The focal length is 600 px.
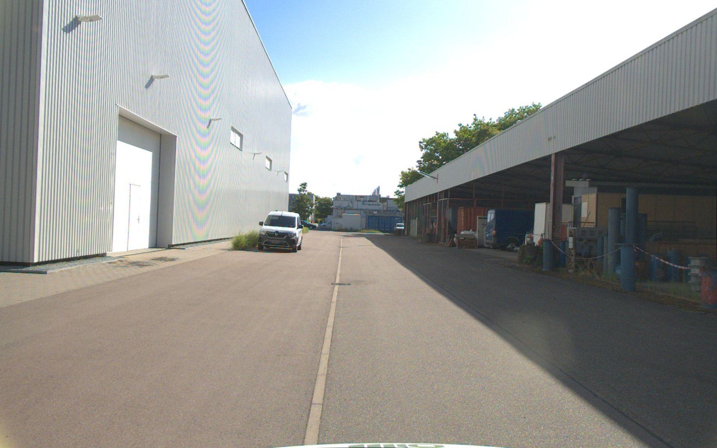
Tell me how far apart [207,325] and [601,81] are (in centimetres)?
1395

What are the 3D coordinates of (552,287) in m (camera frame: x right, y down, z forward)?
(4.54, 1.54, 14.57)

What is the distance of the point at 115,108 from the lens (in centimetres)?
1799

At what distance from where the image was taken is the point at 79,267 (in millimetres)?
14652

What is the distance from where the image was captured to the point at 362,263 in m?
23.0

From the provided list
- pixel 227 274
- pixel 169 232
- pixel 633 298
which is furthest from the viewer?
pixel 169 232

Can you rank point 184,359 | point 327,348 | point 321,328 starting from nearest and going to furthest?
point 184,359
point 327,348
point 321,328

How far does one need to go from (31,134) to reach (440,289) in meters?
9.87

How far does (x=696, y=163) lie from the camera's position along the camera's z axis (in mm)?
29290

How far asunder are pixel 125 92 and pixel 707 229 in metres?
19.4

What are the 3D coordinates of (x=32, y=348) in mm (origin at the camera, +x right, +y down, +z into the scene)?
(-3520, 1293, 6394)

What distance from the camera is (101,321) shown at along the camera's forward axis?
8.16 m

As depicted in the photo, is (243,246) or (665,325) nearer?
(665,325)

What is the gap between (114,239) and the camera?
18173 millimetres

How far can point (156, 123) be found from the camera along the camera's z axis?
21892 mm

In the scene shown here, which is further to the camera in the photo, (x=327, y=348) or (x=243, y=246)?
(x=243, y=246)

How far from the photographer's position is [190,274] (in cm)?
1506

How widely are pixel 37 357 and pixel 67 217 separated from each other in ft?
33.5

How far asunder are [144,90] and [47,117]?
22.4 ft

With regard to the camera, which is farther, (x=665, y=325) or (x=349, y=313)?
(x=349, y=313)

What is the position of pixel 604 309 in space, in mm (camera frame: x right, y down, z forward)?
(4355, 1538, 10951)

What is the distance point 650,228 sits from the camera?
20.1 metres

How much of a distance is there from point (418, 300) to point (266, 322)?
13.0 feet
